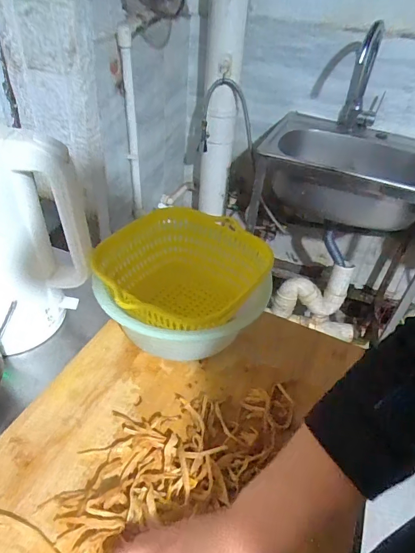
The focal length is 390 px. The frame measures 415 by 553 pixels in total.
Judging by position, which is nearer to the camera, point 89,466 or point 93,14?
point 89,466

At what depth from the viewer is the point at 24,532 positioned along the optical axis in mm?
336

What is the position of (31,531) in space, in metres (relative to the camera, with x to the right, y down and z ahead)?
(-0.161, 0.232, 0.338)

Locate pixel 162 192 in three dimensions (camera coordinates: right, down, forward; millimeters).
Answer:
(-160, -292, 1410)

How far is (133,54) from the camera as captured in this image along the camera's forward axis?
101.9cm

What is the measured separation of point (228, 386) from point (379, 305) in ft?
4.090

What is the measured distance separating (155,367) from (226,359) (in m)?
0.091

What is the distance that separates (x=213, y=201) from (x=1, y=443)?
4.210 feet

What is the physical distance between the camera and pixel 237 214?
160.9 cm

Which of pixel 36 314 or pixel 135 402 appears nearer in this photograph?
pixel 135 402

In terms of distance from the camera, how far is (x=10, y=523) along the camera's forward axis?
34.0cm

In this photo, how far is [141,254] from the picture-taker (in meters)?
0.553

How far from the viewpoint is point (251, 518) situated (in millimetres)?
289

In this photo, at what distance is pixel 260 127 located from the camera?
1.457 meters

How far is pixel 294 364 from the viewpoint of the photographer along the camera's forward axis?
512 millimetres

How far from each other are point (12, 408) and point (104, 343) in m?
0.149

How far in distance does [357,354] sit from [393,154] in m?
0.999

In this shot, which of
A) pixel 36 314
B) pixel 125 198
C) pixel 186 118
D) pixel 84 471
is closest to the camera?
pixel 84 471

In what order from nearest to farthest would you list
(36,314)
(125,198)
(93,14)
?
(36,314) → (93,14) → (125,198)

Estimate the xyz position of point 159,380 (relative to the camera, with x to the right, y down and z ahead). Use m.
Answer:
(-0.059, 0.129, 0.475)

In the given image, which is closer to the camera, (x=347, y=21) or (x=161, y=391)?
(x=161, y=391)

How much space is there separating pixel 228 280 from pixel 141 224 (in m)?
0.144

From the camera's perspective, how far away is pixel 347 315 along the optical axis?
5.277 ft
